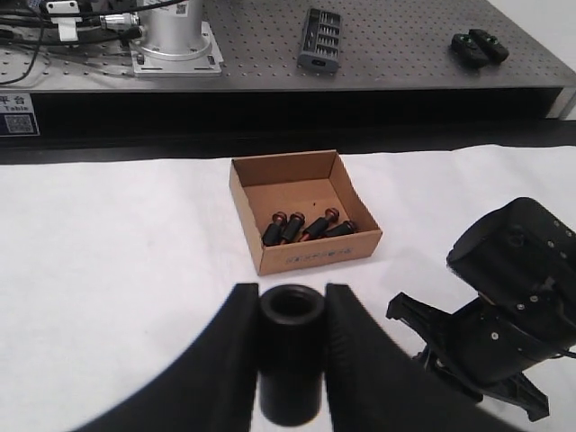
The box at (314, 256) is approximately 157 mm in width.
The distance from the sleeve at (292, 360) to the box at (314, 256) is 413 mm.
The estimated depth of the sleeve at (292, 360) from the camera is 105 mm.
